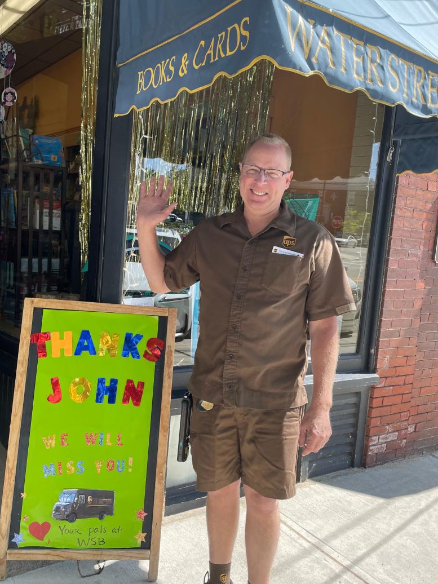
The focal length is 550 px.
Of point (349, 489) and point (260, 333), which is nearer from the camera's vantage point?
point (260, 333)

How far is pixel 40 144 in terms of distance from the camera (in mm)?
4386

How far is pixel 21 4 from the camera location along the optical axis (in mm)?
4645

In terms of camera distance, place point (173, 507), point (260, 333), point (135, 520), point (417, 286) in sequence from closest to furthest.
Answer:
point (260, 333) < point (135, 520) < point (173, 507) < point (417, 286)

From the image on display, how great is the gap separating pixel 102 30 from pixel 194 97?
0.75m

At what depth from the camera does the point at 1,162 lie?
432 cm

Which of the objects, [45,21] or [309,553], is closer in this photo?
[309,553]

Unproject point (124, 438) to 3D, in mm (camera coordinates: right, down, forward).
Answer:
(-439, 681, 2551)

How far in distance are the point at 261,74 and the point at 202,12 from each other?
1883mm

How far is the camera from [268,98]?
397 cm

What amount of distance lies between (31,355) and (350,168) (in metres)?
2.74

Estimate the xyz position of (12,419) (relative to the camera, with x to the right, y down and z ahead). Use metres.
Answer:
(-0.91, 0.56, 2.43)

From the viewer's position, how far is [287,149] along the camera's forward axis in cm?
216

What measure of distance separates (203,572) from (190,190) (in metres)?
2.22

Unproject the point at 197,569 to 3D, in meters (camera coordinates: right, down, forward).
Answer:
(-0.11, 1.34, 2.64)

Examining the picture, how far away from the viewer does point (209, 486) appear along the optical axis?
2209 millimetres

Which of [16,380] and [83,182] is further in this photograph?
[83,182]

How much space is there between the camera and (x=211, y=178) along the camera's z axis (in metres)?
3.66

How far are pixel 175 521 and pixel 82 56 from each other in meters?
2.84

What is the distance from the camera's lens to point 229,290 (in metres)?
2.17

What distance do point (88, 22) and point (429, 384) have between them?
3.60 m

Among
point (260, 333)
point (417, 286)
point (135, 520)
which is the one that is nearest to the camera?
point (260, 333)

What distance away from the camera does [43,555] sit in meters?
2.41
